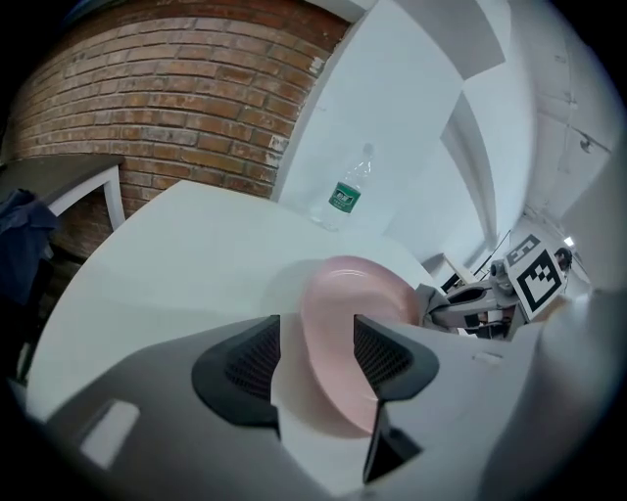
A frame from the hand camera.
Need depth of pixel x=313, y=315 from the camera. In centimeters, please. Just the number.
16.2

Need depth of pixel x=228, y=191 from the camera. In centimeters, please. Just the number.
32.8

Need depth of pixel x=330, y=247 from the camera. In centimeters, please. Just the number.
32.5

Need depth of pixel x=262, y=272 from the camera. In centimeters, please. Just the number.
19.1

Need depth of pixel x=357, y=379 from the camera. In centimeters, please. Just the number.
11.9

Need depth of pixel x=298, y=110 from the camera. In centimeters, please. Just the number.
38.9

